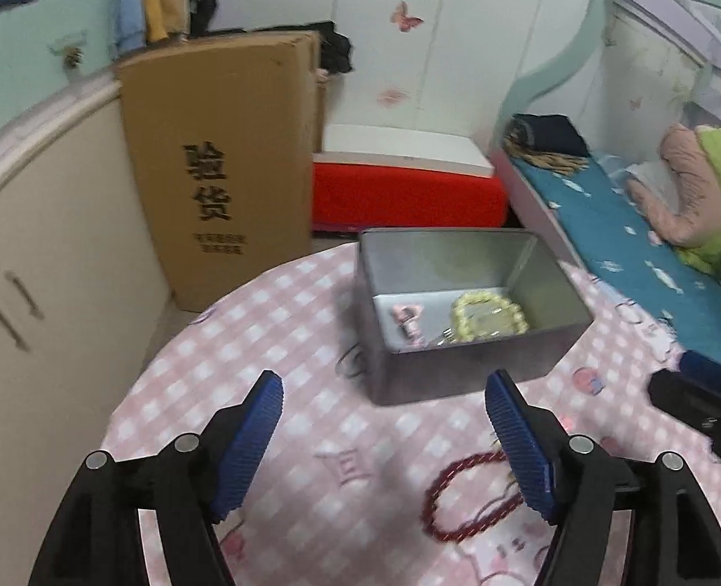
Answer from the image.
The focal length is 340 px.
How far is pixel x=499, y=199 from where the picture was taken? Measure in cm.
Close to 124.4 cm.
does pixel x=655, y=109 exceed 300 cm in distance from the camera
Nope
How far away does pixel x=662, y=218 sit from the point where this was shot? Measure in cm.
The camera is 97.4 cm from pixel x=662, y=218.
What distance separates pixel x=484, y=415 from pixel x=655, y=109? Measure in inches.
About 80.0 in, straight-line.
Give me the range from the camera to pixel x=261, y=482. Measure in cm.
It's roughly 17.3 cm from the lens.
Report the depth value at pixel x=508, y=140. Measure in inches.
50.4 in, roughly.
